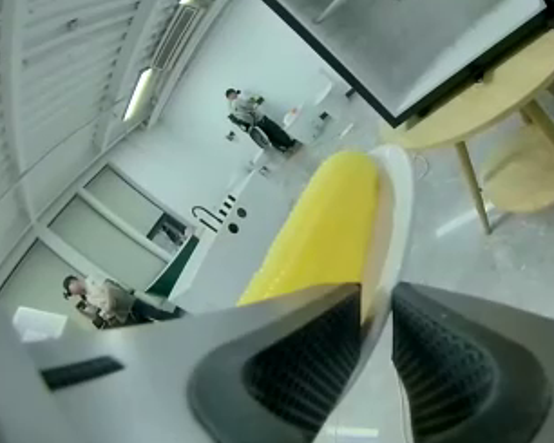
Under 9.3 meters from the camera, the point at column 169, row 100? yes
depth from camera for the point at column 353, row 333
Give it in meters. 0.109 meters
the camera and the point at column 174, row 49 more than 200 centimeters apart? yes
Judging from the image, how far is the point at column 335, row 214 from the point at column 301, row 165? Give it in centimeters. 377.1 centimeters
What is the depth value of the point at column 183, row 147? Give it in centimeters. 529.6 centimeters
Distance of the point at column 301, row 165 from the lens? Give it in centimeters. 381.2 centimeters
